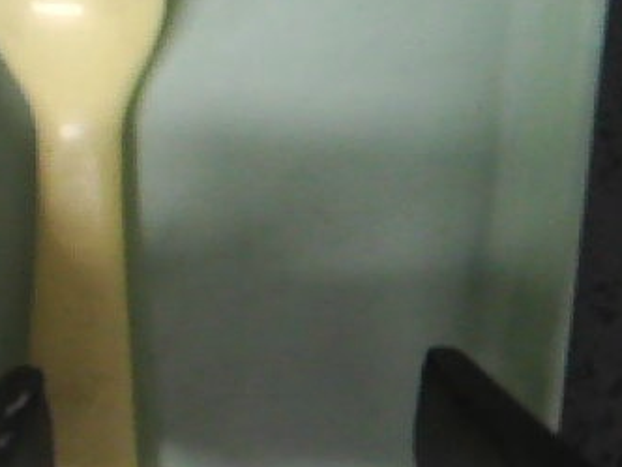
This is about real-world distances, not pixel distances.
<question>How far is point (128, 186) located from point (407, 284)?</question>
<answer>1.7 in</answer>
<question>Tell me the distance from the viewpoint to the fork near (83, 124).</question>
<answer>4.8 in</answer>
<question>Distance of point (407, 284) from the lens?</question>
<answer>5.4 in</answer>
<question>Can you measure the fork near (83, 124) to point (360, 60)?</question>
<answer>1.6 in</answer>
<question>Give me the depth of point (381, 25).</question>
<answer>5.1 in</answer>
